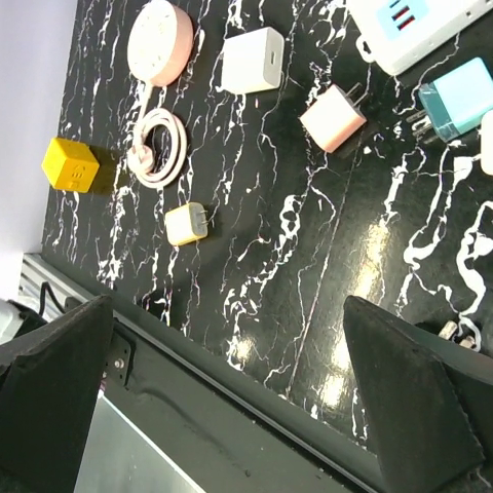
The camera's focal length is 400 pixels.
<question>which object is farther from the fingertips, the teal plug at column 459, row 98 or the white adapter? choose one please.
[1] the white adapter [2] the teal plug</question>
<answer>1</answer>
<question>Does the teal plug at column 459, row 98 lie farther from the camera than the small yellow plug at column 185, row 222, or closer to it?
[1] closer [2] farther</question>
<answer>1</answer>
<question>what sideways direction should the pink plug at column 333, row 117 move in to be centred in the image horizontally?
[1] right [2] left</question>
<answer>2</answer>
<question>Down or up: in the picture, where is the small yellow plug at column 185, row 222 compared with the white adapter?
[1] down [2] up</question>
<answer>1</answer>
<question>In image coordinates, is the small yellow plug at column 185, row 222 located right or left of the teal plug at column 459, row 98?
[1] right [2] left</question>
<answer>2</answer>
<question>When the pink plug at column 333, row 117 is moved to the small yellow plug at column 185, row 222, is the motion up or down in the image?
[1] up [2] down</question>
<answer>2</answer>
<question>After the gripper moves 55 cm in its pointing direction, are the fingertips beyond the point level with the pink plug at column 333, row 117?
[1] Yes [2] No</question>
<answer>1</answer>
